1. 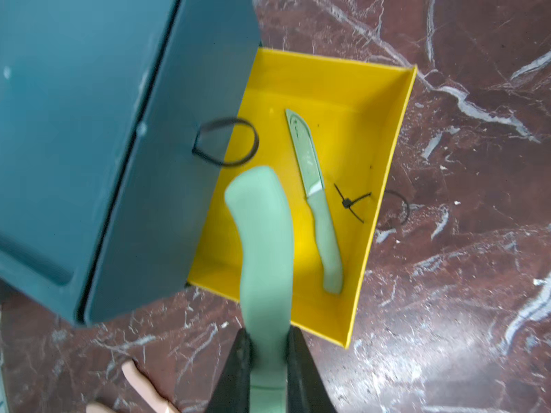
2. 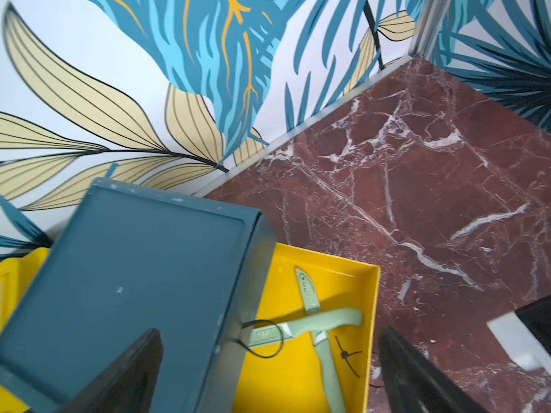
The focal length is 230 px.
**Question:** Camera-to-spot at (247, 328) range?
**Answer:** 21.5 cm

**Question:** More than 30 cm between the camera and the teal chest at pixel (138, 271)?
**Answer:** no

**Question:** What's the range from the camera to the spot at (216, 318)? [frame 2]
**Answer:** 17.3 cm

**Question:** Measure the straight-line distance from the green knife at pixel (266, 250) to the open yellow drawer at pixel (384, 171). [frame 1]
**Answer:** 11.8 cm

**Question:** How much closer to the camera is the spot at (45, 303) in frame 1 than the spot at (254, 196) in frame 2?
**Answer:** 37.6 cm

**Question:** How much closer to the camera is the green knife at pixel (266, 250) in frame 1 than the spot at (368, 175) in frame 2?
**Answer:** 36.9 cm

